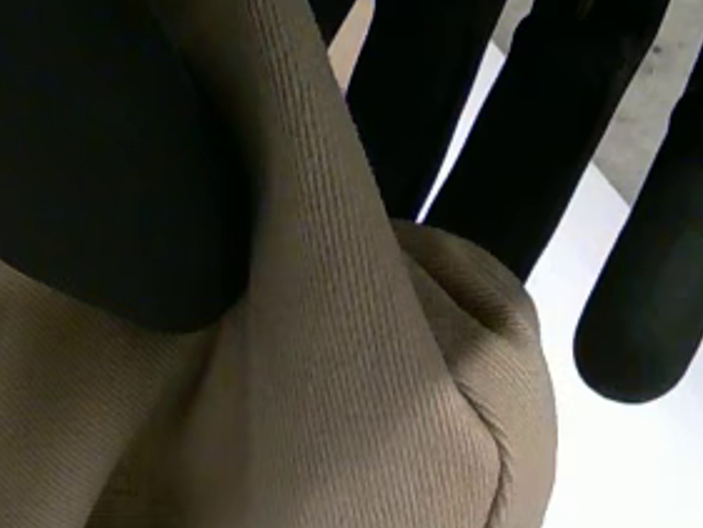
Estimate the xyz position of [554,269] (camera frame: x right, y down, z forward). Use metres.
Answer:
(0.100, 0.003, 0.491)

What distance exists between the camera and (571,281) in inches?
19.66

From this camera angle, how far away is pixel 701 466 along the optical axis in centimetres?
46.0

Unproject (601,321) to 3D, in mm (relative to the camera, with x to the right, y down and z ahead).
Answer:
(34, 8, 133)

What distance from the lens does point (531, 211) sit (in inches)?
5.84

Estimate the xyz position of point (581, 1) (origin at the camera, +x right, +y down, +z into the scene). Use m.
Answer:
(0.032, -0.036, 0.143)

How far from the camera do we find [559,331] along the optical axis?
1.446 ft

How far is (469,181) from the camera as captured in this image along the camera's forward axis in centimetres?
15.0

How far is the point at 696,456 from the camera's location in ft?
1.53

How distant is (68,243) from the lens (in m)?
0.09

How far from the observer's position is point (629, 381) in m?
0.13

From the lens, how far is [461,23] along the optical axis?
0.15 metres
